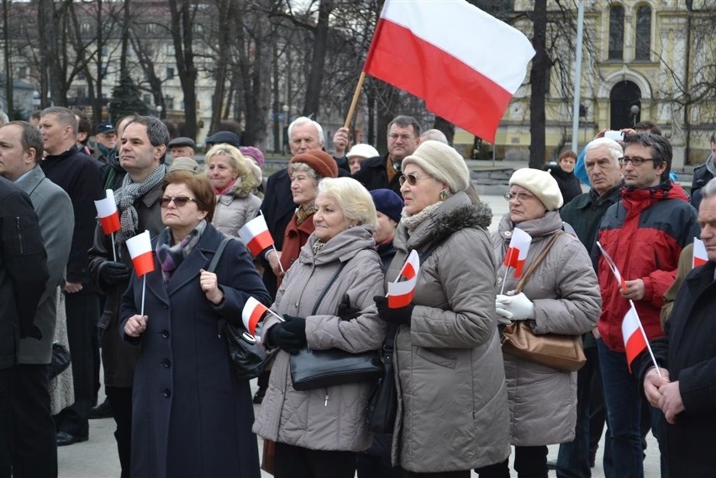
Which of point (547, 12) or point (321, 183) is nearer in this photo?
point (321, 183)

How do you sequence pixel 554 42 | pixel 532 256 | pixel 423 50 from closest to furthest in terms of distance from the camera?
pixel 532 256
pixel 423 50
pixel 554 42

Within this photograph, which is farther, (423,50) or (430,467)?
(423,50)

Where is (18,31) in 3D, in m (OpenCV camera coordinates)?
(-14.82, -9.06, 46.44)

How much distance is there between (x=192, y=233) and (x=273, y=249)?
99cm

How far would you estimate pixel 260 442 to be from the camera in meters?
7.30

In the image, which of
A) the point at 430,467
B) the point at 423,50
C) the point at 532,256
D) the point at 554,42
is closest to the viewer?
the point at 430,467

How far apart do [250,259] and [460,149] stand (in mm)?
58688

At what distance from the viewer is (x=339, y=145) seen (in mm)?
9492

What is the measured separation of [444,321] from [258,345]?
95 centimetres

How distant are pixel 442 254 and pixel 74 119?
3.88 meters

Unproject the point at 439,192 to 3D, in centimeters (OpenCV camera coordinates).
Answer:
(36, -21, 472)

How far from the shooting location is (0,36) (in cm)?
4391

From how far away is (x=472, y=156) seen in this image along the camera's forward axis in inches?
2440

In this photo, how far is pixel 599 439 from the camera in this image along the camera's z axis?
710 cm

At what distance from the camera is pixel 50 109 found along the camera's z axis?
24.7ft

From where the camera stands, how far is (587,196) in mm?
6809

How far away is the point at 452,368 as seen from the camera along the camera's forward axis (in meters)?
4.50

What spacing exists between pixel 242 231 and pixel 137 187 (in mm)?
777

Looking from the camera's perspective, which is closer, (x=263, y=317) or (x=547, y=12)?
(x=263, y=317)

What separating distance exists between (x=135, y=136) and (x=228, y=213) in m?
1.70

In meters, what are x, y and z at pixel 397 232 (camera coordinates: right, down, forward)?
(0.18, -0.03, 4.80)

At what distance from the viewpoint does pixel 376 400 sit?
4.55 metres
